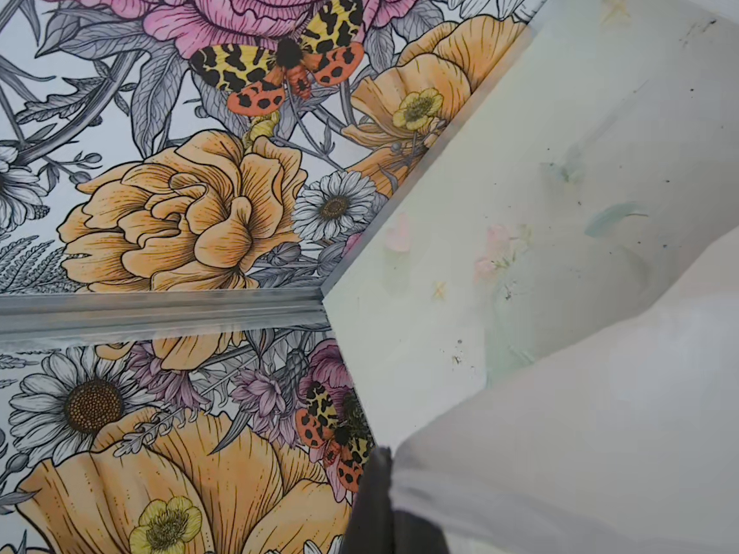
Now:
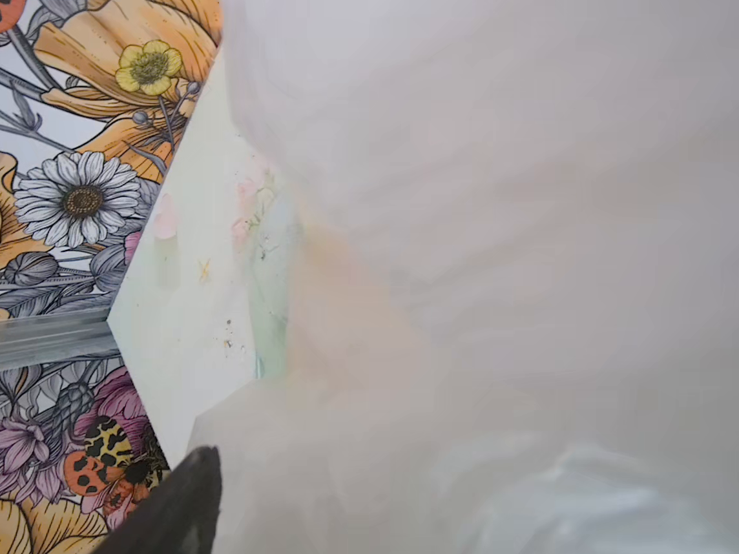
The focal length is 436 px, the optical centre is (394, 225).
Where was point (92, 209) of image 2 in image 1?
[337, 214]
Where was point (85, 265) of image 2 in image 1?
[316, 255]
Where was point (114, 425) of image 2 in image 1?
[323, 391]
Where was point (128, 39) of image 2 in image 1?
[413, 87]
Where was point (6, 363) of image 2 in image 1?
[252, 323]
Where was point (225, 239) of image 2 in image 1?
[464, 269]
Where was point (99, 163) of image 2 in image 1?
[356, 179]
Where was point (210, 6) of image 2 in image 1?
[480, 60]
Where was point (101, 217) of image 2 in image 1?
[340, 220]
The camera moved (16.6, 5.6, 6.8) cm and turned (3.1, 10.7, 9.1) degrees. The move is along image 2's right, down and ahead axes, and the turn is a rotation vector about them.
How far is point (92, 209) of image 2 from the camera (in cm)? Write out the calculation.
Same point in image 1: (337, 214)
Lens distortion: small
Corrected for the turn = (337, 214) rotated by (-3.1, -10.7, -9.1) degrees = (252, 254)
Disparity in x = 252 − 92 = 160 px
Pixels from centre = 252 − 394 = -142 px
Depth = (focal length × move right − pixels from centre × move ahead) ÷ disparity = (436 × 16.6 − (-142) × 6.8) ÷ 160 = (7237.6 − (-965.6)) ÷ 160 = 8203.2 ÷ 160 = 51.3 cm
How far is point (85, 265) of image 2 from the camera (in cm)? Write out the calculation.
Same point in image 1: (316, 255)
Lens distortion: small
Corrected for the turn = (316, 255) rotated by (-3.1, -10.7, -9.1) degrees = (236, 300)
Disparity in x = 236 − 85 = 151 px
Pixels from centre = 236 − 394 = -158 px
Depth = (focal length × move right − pixels from centre × move ahead) ÷ disparity = (436 × 16.6 − (-158) × 6.8) ÷ 151 = (7237.6 − (-1074.4)) ÷ 151 = 8312 ÷ 151 = 55.0 cm
